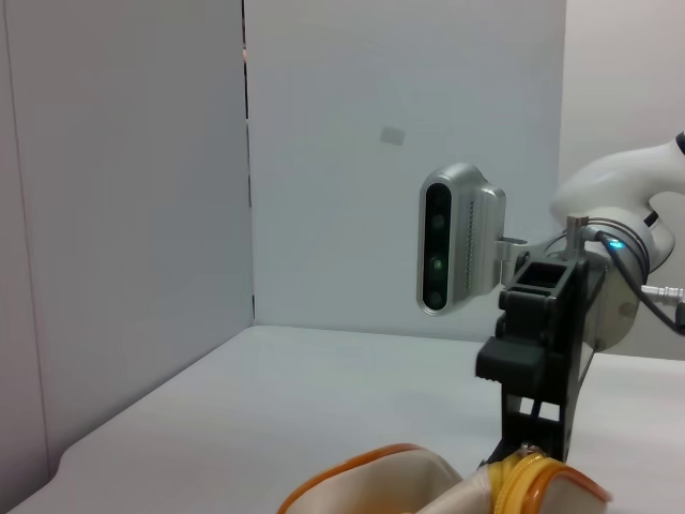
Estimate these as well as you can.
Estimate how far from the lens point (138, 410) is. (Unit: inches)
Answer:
25.8 in.
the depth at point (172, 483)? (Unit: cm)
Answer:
52.2 cm.
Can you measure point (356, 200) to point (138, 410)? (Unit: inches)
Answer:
15.2 in.
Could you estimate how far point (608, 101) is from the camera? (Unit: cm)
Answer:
145.2 cm.
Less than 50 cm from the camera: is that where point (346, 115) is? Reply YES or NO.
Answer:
NO.
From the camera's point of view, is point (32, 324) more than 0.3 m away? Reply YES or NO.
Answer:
YES.
